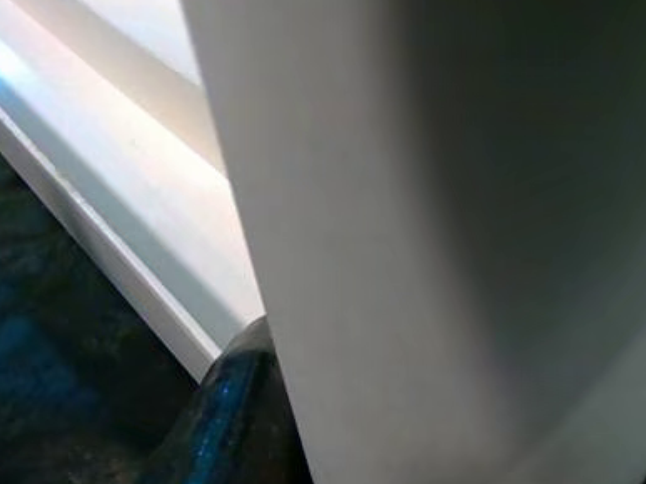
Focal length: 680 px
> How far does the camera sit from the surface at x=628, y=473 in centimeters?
around 5.9 cm
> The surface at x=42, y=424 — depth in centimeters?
around 14.7 cm
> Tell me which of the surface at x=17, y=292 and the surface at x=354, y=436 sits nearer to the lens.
the surface at x=354, y=436
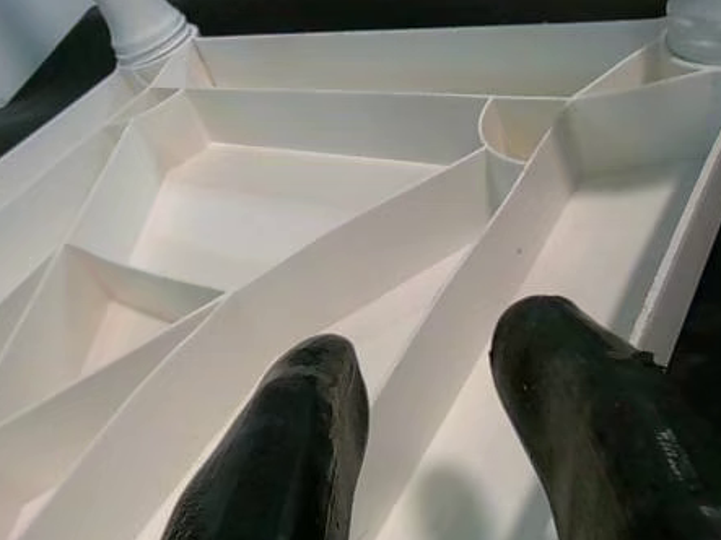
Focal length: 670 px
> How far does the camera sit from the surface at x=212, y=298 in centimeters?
around 21.1 cm
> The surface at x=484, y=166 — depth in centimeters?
around 21.8 cm
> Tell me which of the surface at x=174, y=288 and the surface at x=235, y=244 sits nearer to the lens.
the surface at x=174, y=288
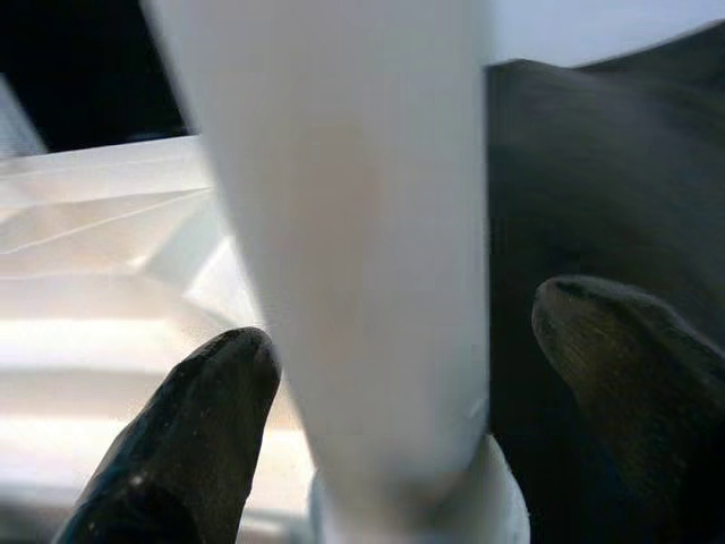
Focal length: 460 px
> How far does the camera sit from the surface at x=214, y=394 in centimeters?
around 7.3 cm
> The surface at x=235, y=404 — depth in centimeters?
around 7.9 cm
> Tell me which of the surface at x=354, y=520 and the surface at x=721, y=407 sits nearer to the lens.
the surface at x=721, y=407
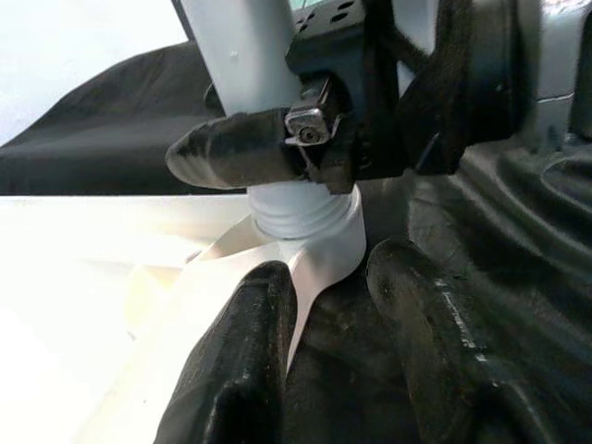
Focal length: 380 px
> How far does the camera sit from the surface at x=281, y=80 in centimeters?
around 13.1 cm
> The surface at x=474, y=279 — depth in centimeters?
around 17.2 cm
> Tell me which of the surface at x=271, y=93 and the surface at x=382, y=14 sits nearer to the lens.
the surface at x=382, y=14
